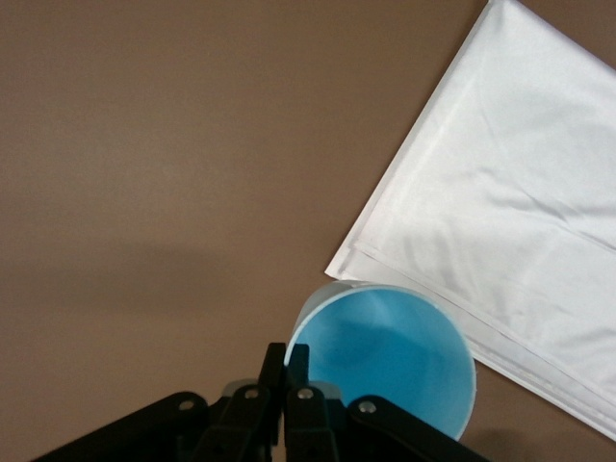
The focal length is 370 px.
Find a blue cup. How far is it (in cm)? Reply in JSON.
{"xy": [381, 341], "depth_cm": 21.4}
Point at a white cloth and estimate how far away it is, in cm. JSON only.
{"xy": [488, 217], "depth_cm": 41.6}
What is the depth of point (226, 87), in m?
0.39
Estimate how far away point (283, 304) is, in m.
0.41
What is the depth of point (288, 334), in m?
0.41
